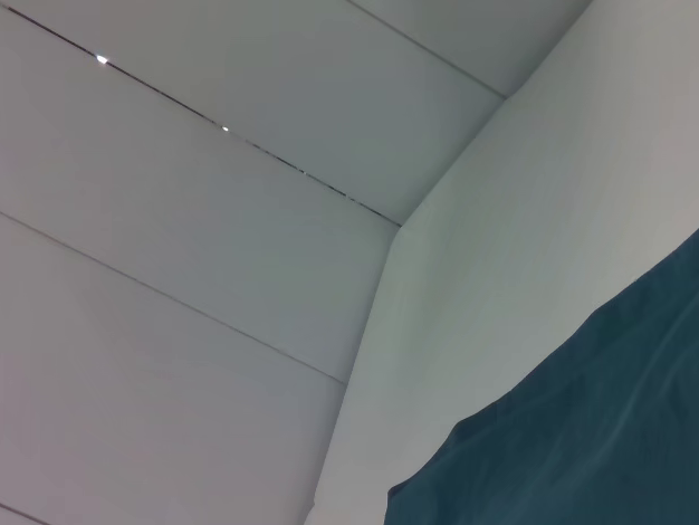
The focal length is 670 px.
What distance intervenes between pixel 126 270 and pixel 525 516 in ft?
2.64

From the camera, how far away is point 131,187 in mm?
1182

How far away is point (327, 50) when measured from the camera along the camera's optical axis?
112.0 centimetres

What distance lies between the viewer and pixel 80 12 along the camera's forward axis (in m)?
1.20

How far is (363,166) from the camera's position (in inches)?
50.70

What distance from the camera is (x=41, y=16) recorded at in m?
1.22

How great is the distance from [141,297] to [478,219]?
548mm

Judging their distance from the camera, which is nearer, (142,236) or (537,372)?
(537,372)

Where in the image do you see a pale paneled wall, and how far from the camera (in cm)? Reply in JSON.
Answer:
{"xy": [195, 218], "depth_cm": 120.6}

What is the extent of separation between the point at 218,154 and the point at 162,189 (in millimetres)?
135

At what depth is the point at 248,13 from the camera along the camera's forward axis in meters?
1.11

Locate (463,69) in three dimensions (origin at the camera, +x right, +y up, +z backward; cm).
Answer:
(18.2, 30.6, -107.9)

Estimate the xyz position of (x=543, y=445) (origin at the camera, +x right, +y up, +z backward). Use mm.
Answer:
(147, -138, -513)

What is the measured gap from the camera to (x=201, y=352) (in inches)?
42.72

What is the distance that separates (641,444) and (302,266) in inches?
34.70

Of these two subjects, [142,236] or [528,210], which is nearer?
[528,210]

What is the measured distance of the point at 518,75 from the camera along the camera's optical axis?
3.460 feet
